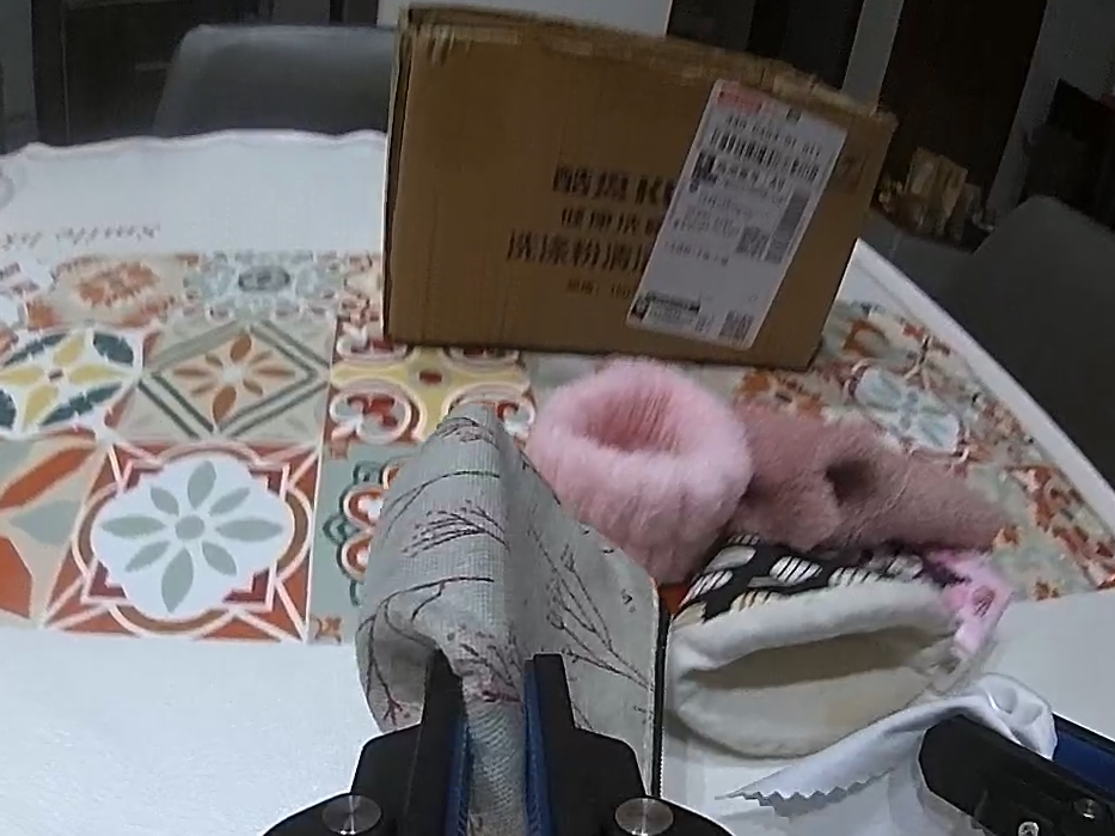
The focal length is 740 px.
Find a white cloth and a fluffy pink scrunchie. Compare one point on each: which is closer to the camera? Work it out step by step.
White cloth: pixel (859, 795), depth ≈ 14.2 cm
Fluffy pink scrunchie: pixel (613, 418), depth ≈ 24.4 cm
Compare the depths: 14.2 < 24.4
Closer to the camera: white cloth
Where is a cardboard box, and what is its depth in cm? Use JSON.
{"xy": [540, 142], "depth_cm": 28.1}
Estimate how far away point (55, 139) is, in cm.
132.3
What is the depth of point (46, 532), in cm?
22.7
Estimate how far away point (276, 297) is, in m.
0.371
